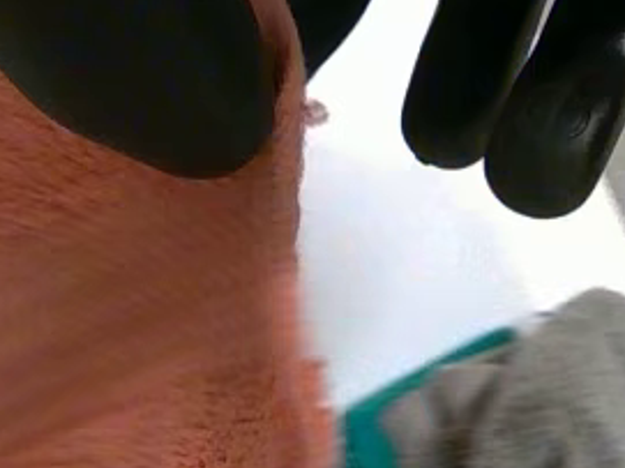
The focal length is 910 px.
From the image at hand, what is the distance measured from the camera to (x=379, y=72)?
1.578 ft

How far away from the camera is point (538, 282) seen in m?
0.53

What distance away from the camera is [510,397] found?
25.7cm

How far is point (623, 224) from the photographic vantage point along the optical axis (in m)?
0.66
